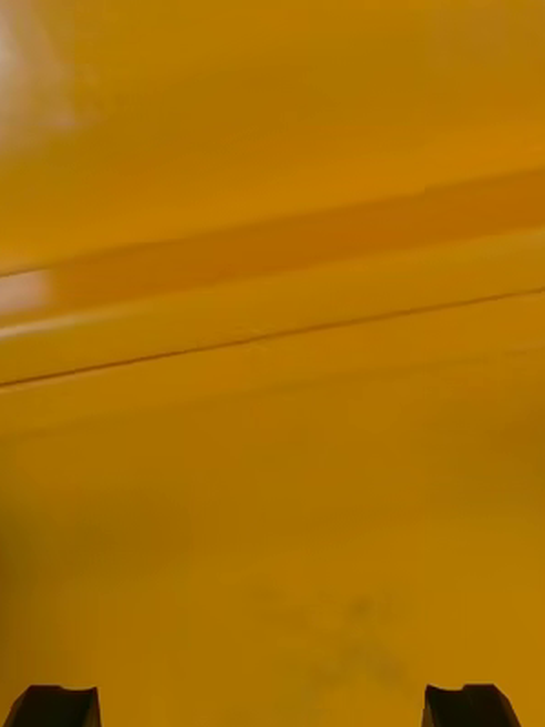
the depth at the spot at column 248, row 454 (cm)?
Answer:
25.9 centimeters.
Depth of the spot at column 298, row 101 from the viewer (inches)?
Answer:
8.7 inches.
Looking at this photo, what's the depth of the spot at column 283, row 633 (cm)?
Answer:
28.2 centimeters.
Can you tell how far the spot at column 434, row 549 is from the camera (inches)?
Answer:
10.6 inches.
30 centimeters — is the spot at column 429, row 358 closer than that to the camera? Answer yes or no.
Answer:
Yes.
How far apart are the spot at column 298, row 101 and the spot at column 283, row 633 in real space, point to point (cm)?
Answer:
19.6 centimeters.
